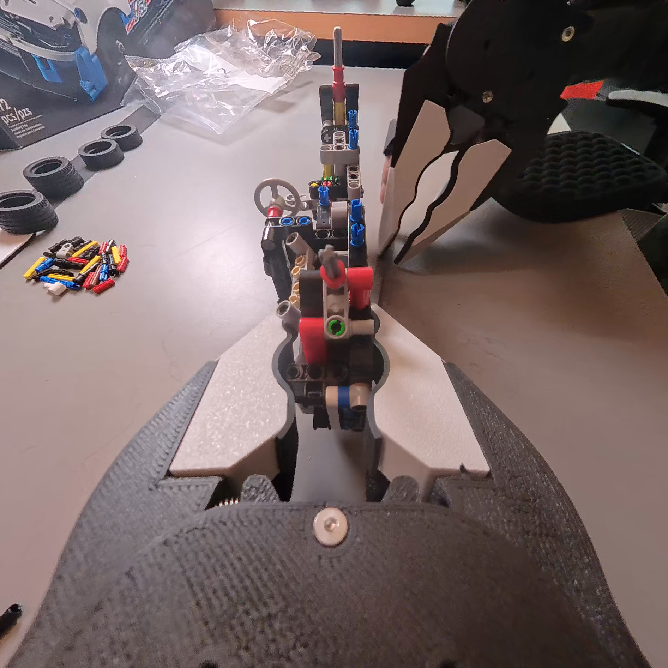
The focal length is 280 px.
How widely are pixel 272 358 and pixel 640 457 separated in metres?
0.213

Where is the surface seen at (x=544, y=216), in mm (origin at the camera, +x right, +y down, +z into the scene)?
(199, -111, 269)

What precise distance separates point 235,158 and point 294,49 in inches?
10.22

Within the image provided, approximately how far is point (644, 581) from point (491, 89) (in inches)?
10.44

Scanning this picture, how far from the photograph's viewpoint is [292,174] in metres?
0.325

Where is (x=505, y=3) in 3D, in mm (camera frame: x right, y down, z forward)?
(90, -174, 149)

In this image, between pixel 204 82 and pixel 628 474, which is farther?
pixel 204 82

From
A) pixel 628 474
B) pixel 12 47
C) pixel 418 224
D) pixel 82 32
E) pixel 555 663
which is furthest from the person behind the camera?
pixel 82 32

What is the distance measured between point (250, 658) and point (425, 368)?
0.075m

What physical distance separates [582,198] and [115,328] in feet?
1.355

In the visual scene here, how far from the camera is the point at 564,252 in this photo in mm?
253

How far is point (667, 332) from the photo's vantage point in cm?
20.7

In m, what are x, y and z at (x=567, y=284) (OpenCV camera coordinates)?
(0.190, -0.040, 0.232)

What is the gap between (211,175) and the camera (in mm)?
324

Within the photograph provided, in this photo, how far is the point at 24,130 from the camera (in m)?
0.356

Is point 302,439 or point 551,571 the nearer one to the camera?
point 551,571

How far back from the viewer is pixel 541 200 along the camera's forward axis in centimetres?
26.5

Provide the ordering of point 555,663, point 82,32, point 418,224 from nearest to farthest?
point 555,663, point 418,224, point 82,32

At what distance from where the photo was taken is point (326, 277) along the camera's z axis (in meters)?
0.088

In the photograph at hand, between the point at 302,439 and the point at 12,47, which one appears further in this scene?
the point at 12,47

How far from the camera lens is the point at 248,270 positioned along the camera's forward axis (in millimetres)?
243

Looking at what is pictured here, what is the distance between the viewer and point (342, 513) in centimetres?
5.2

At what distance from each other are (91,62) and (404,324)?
0.547m
